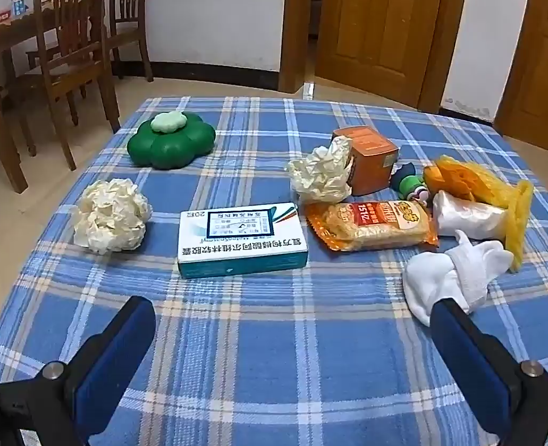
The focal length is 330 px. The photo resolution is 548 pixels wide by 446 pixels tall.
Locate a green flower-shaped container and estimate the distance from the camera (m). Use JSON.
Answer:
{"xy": [171, 143], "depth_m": 0.309}

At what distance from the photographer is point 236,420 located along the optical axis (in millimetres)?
154

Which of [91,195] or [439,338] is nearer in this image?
[439,338]

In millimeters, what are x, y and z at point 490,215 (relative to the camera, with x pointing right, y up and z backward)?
(186, 4, -237)

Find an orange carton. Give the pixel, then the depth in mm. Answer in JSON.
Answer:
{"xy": [365, 159], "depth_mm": 267}

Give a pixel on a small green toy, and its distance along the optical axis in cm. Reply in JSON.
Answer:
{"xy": [411, 186], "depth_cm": 28.2}

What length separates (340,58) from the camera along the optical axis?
200.2 centimetres

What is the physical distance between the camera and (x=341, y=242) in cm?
23.9

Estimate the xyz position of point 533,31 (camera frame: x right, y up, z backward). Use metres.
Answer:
(1.399, 1.029, -1.120)

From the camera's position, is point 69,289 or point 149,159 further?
point 149,159

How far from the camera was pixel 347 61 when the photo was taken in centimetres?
198.0

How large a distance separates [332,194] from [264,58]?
1886 mm

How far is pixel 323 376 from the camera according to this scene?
173 millimetres

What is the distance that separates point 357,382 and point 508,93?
77.83 inches

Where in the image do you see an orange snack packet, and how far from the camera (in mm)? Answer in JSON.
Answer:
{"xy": [373, 225], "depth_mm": 238}

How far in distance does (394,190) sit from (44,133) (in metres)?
2.039

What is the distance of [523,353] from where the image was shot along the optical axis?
16.9 cm

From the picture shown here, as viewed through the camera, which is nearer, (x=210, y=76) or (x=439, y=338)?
(x=439, y=338)

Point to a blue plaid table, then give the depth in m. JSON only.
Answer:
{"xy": [299, 359], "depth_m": 0.182}

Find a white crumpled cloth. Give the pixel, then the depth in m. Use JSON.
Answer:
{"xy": [453, 274], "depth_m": 0.187}

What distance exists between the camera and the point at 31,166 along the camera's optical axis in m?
1.323

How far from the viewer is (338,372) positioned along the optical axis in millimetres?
174

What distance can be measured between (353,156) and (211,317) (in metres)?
0.177
